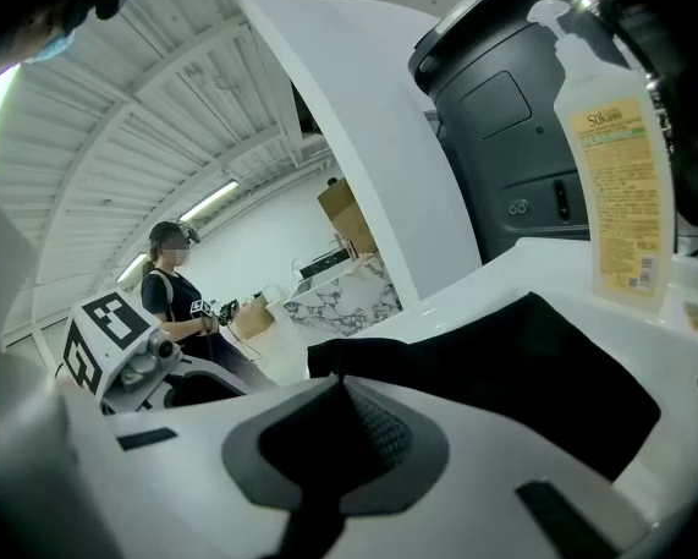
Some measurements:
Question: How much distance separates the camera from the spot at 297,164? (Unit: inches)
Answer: 130.2

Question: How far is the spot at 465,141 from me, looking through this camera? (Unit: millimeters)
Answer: 405

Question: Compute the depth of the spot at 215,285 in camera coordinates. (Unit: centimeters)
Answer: 366.9

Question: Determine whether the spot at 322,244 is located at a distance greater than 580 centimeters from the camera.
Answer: no

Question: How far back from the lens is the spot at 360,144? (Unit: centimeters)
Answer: 40.9

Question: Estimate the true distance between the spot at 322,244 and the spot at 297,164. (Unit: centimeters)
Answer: 169.9

